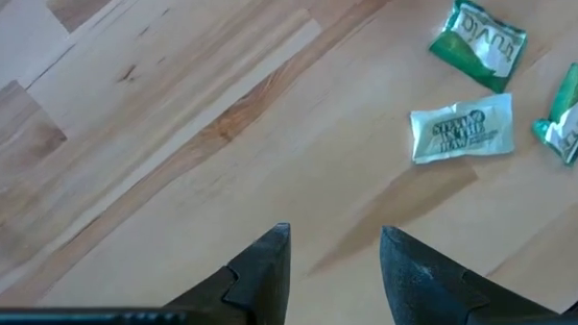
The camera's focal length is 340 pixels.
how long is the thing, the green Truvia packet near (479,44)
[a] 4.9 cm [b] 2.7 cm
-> a
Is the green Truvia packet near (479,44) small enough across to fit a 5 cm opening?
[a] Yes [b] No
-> a
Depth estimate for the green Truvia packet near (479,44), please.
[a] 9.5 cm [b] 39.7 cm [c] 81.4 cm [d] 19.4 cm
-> d
